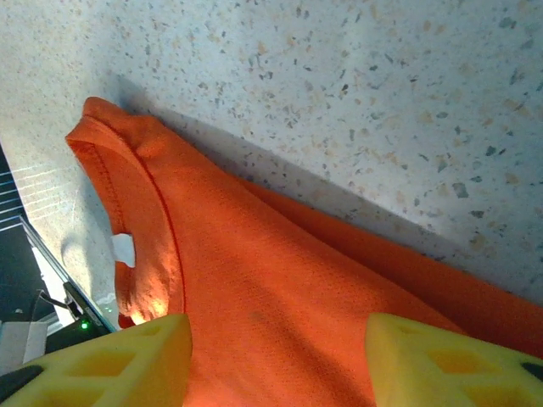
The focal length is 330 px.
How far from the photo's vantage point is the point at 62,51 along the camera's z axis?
0.234 meters

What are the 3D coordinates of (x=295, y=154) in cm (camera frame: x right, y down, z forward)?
(0.9, -1.9, 12.4)

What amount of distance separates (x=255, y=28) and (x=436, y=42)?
0.204 ft

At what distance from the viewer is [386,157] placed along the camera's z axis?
0.330ft

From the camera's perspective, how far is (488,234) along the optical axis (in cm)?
8.9

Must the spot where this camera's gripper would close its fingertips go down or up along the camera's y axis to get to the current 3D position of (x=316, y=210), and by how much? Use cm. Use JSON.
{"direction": "up", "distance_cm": 3.3}

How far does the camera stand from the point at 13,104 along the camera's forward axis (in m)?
0.376

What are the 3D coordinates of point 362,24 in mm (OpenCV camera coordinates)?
(25, -51, 91)

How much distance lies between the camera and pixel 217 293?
158 mm

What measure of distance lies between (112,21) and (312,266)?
168 mm

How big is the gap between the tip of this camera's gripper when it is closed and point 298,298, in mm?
29

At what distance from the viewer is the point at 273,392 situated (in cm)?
14.6

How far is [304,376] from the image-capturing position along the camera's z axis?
5.07 inches

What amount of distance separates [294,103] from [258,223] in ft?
0.150

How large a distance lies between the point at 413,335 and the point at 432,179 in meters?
0.044

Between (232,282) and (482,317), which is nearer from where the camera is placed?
(482,317)

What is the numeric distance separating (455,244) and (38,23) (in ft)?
1.013

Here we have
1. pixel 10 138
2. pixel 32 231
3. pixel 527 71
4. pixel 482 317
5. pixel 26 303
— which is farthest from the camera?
pixel 26 303

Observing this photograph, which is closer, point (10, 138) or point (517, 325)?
point (517, 325)

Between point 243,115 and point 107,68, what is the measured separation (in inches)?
4.63

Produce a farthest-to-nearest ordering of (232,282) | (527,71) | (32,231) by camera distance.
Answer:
(32,231) > (232,282) > (527,71)

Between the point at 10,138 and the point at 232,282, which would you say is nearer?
the point at 232,282

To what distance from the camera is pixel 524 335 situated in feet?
0.287

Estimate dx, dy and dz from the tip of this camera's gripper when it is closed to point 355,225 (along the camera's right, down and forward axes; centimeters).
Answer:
(2.8, -2.8, 2.4)

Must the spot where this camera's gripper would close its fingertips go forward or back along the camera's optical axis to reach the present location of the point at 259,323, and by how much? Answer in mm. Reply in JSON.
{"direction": "forward", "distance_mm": 48}

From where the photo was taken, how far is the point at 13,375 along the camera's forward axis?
6.0 cm

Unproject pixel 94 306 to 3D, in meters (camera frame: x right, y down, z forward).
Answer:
(-0.254, 0.142, 0.469)
